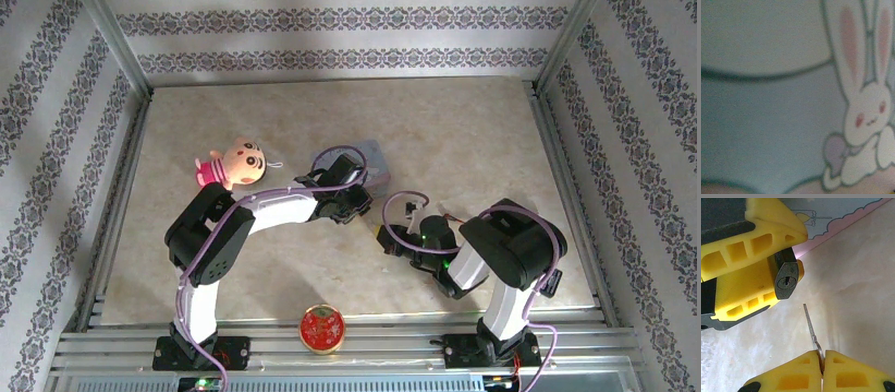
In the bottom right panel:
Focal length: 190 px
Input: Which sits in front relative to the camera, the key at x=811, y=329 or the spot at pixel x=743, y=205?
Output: spot at pixel x=743, y=205
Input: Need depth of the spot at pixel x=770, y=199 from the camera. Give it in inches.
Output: 3.7
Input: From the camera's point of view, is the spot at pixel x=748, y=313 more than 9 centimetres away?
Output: yes
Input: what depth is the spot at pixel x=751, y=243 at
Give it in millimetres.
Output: 86
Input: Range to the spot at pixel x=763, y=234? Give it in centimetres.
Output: 8.6
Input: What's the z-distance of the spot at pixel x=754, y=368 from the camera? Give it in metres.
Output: 0.190
